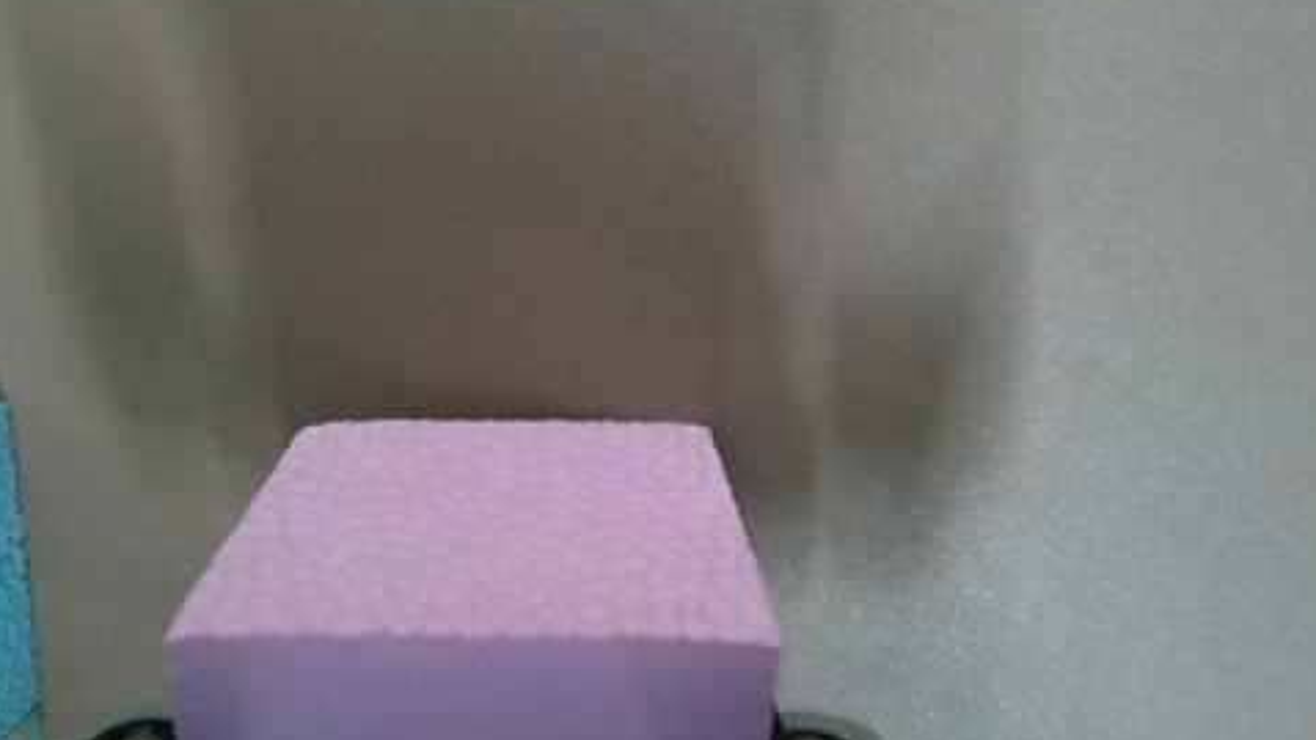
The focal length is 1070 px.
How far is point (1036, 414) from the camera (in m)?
0.146
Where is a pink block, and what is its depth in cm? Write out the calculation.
Position in the image: (477, 650)
Endpoints: (174, 676), (775, 676)
Apparent span = 775 − 174 = 601 px
Actual span ≈ 5.9 cm
Distance = focal length × actual span / apparent span = 1070 × 5.9 / 601 = 10.5 cm
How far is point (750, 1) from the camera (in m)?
0.141
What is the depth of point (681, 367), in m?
0.154
